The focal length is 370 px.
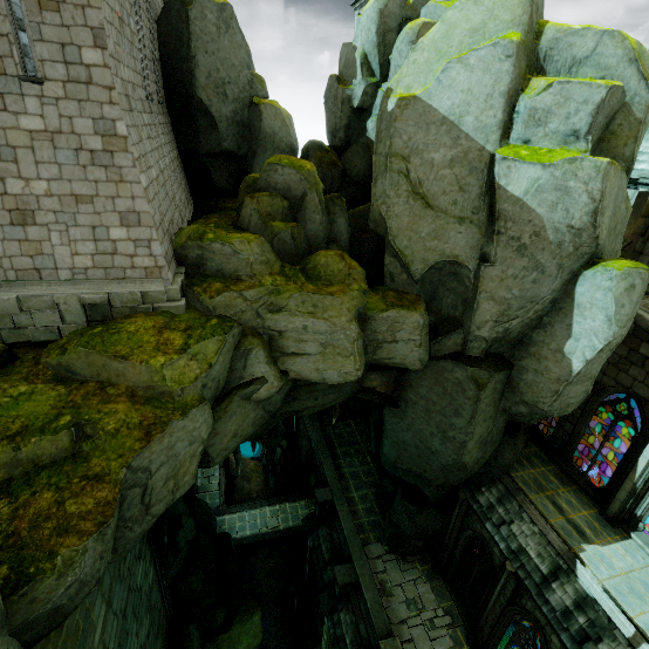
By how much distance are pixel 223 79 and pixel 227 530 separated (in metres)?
28.6

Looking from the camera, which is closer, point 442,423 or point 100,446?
point 100,446

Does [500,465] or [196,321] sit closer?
[196,321]

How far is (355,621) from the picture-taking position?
1787cm

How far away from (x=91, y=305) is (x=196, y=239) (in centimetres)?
345

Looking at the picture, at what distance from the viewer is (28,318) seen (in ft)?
31.6

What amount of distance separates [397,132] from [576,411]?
13.3 metres

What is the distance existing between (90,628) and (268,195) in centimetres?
1297

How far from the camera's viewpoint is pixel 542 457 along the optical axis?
16720 mm

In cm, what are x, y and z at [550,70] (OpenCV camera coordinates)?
(651, -732, 1071)

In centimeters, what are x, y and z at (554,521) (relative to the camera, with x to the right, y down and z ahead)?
(858, 735, 1387)

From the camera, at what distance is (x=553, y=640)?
12542 millimetres

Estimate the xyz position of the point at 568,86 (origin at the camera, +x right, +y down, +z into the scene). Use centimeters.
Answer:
(637, -621, 966)

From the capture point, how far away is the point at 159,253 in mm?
10210

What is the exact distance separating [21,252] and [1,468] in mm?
5440

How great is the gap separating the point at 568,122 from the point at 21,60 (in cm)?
1322

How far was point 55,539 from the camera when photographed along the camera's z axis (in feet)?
18.2

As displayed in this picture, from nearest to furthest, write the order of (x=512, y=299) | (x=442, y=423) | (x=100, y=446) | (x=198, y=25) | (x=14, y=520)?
(x=14, y=520), (x=100, y=446), (x=512, y=299), (x=442, y=423), (x=198, y=25)

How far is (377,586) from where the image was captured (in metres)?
18.5

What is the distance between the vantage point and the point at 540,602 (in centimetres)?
1291

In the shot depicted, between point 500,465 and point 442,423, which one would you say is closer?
point 442,423

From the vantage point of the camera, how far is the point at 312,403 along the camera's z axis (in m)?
13.3

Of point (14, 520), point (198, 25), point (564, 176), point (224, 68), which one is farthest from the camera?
point (224, 68)
